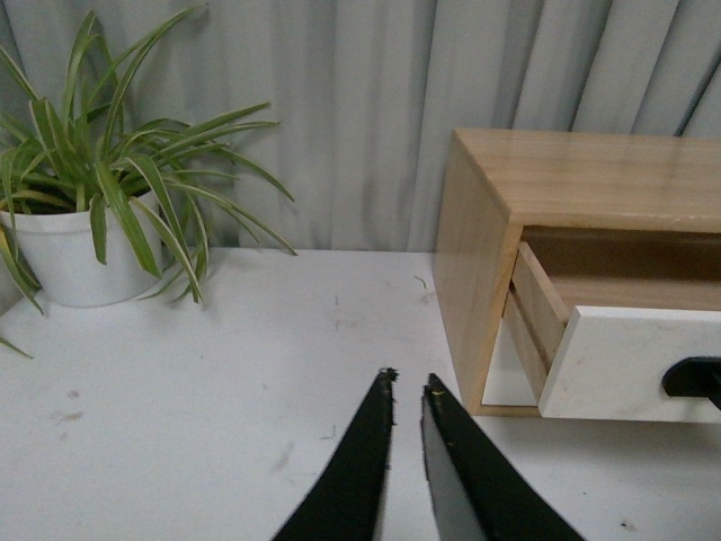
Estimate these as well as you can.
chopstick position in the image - No chopstick in this image
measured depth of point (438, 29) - 517 mm
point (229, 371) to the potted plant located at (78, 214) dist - 228 mm
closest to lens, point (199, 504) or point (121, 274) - Point (199, 504)
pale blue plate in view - No
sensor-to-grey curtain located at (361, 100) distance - 572 mm
